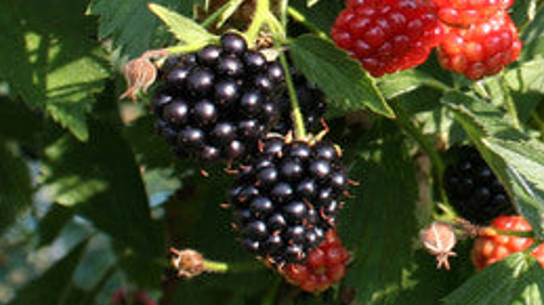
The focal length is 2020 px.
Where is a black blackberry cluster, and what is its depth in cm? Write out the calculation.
Position in the image: (227, 102)
Opposite edges: (152, 108), (322, 95)
Apparent span = √((322 - 152)² + (108 - 95)²) = 170 px
Actual span ≈ 2.7 cm
Depth = focal length × actual span / apparent span = 2020 × 2.7 / 170 = 32.1 cm
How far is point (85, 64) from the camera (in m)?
0.39
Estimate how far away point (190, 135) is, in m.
0.32
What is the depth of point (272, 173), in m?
0.33
